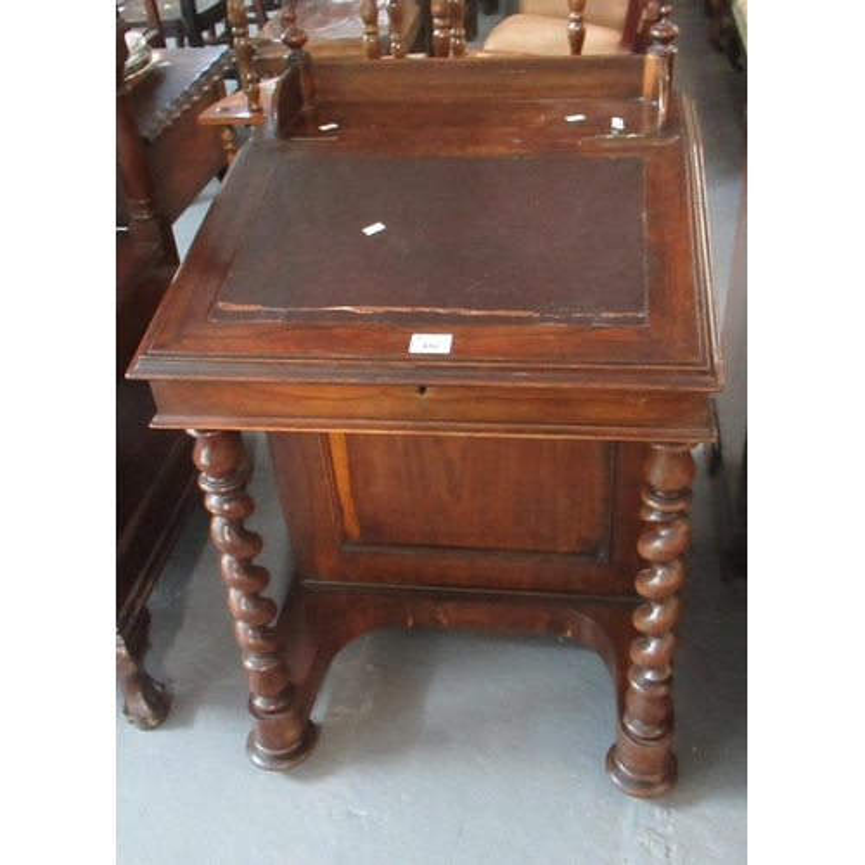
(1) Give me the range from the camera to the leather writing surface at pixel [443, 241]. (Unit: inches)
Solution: I'd estimate 54.7 inches.
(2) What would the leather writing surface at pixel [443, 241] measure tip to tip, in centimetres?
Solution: 40.0 centimetres, roughly.
